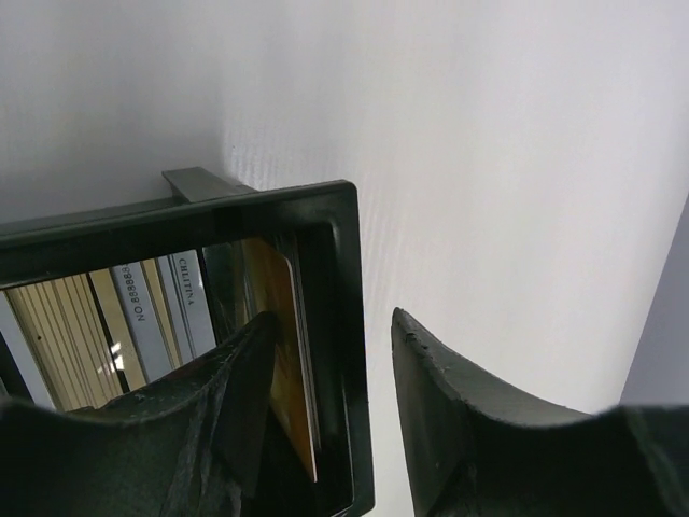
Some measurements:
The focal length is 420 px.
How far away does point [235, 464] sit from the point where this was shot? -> 90 mm
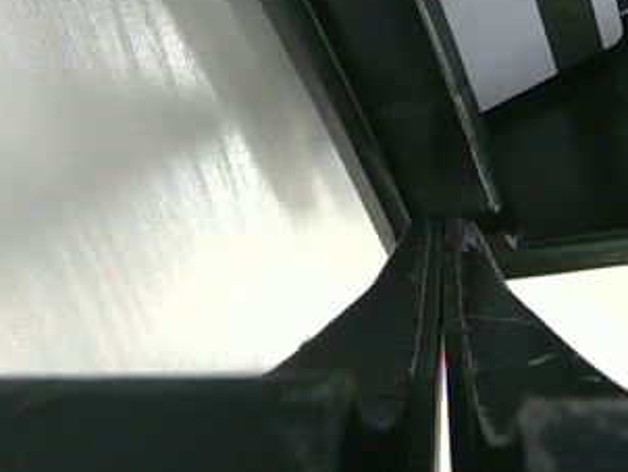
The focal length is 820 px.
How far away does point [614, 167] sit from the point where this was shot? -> 155 mm
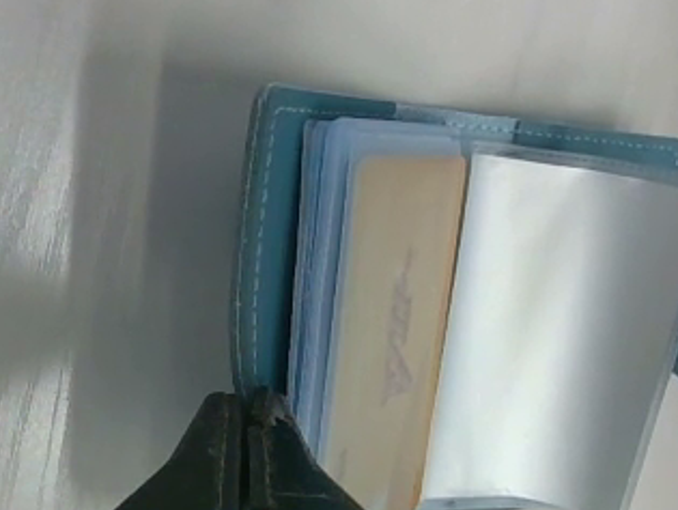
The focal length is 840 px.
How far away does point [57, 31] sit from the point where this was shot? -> 142 mm
